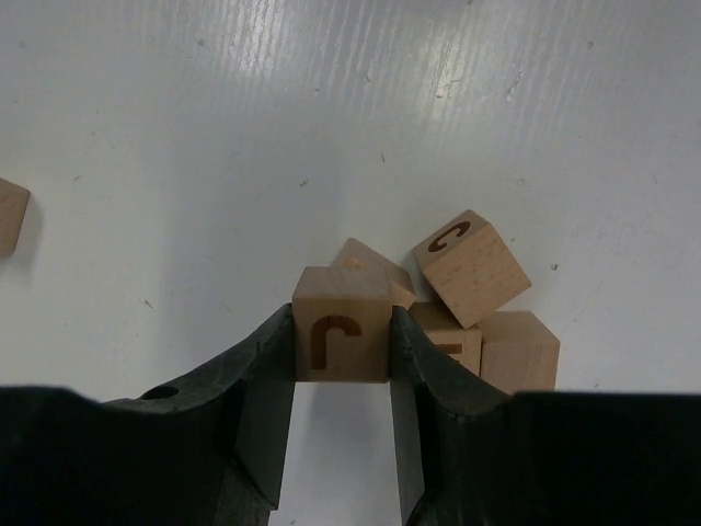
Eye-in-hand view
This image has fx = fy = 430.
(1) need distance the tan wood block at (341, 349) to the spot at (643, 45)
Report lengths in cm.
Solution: 15.8 cm.
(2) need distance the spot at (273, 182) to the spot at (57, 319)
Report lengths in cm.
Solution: 11.7 cm.
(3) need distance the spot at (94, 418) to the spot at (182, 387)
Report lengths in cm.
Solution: 3.8 cm.
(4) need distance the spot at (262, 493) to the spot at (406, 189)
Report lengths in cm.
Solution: 12.1 cm.
